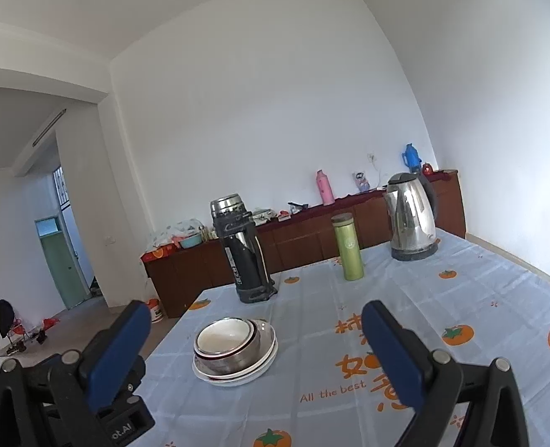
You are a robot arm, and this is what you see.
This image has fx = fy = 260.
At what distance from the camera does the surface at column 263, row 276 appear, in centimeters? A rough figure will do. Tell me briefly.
The camera is separated from the surface at column 263, row 276 by 76cm.
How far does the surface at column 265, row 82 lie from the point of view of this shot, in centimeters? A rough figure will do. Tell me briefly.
From the lens, the surface at column 265, row 82 is about 264cm away.
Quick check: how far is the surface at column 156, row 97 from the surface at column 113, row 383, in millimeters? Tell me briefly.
From the surface at column 156, row 97 to the surface at column 113, row 383 it is 3594mm.
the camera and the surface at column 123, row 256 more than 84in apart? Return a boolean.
true
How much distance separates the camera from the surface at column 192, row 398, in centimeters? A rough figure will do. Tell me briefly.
The surface at column 192, row 398 sits 38cm from the camera.
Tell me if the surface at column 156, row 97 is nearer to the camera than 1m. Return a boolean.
false
